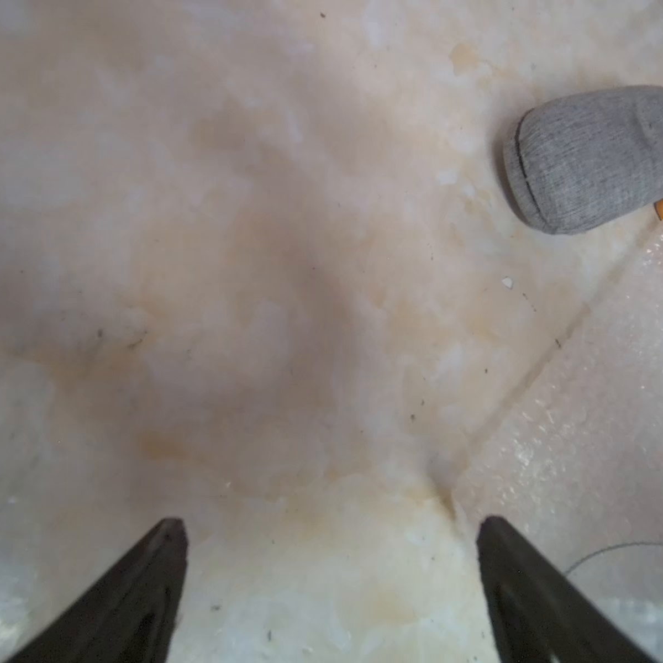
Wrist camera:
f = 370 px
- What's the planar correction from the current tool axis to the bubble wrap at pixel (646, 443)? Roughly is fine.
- right: 18 centimeters, down: 6 centimeters
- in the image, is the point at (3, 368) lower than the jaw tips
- no
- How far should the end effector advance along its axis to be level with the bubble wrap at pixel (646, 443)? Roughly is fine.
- 10 centimeters
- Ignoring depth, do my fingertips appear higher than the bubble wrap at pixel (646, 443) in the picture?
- no
